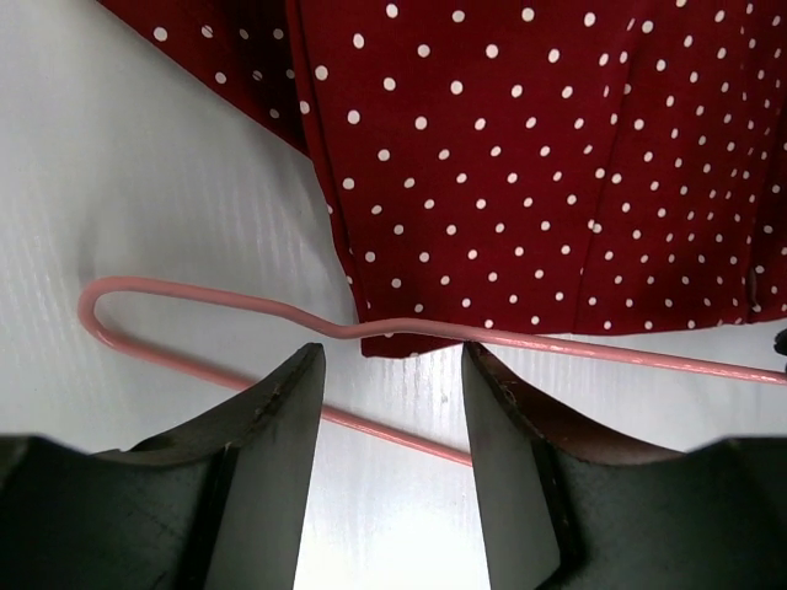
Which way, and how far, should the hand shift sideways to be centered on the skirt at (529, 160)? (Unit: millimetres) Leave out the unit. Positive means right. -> 42
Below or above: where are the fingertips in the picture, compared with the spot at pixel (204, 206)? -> below
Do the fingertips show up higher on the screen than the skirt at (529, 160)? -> no
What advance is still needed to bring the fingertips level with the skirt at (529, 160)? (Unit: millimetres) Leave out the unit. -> 39
